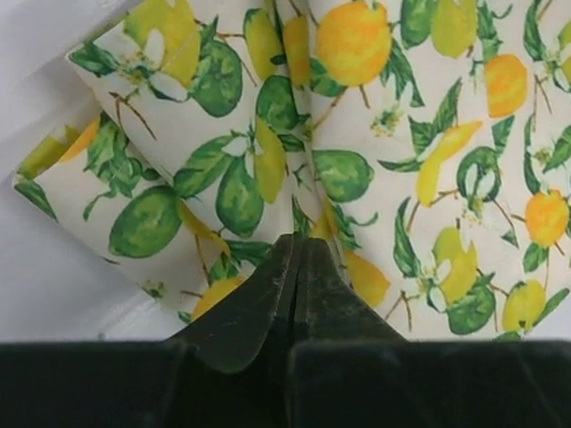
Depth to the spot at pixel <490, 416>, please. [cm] 3.0
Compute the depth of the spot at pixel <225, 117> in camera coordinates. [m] 0.137
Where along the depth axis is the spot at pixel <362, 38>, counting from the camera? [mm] 133
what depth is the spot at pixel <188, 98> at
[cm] 13.2
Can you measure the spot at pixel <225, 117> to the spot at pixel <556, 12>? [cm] 11.6
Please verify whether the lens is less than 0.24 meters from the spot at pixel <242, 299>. Yes
